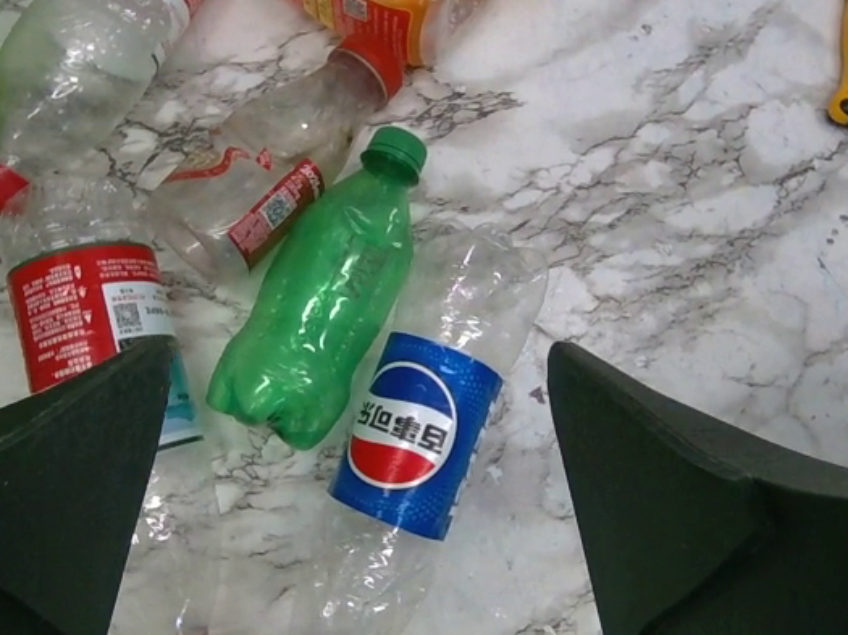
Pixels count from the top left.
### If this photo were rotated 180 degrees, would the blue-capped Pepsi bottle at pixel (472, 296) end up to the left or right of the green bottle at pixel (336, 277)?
Left.

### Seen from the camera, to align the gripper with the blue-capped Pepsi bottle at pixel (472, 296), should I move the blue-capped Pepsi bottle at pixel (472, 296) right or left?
Left.

